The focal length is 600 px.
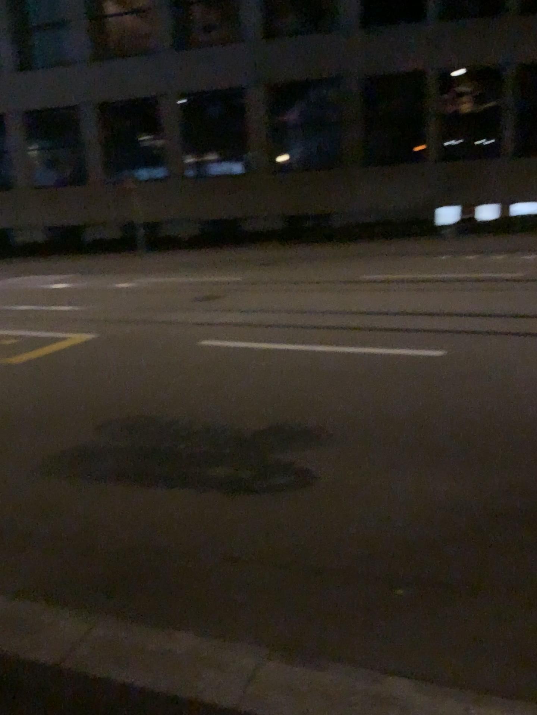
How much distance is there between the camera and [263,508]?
343cm

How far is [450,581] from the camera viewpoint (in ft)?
8.81

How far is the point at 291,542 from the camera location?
3.08 meters

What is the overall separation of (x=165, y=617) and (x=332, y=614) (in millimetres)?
712

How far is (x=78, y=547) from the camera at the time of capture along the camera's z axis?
3.17 meters

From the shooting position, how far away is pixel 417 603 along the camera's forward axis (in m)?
2.56

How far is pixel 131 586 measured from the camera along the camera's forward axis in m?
2.80

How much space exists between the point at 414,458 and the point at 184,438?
5.53ft

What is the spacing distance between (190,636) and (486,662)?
3.69ft

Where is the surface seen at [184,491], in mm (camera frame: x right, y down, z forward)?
(-509, 875, 3701)

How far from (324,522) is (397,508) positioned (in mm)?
418

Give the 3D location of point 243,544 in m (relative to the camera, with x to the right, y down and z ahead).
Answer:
(-0.12, 1.00, 3.09)

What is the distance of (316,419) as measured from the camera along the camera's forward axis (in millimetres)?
4680

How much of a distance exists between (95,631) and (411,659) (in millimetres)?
1245

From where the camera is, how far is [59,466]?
4176 millimetres

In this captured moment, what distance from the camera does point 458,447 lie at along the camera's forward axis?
157 inches

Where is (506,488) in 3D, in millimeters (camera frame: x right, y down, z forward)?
(1347, 785, 3389)
